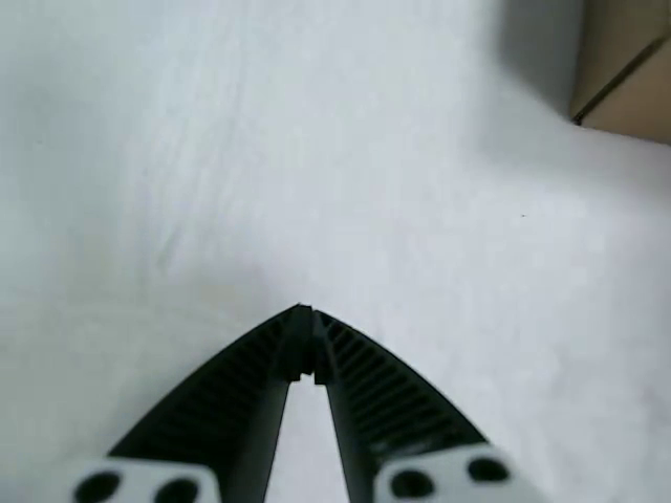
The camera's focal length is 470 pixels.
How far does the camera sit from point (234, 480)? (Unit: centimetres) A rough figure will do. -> 8 centimetres
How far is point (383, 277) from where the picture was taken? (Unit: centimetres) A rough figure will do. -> 16 centimetres
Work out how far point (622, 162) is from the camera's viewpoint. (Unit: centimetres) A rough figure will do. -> 17 centimetres
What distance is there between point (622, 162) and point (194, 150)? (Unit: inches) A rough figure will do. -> 6 inches
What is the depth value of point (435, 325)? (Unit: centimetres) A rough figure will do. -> 15 centimetres
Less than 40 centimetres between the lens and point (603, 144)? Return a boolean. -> True
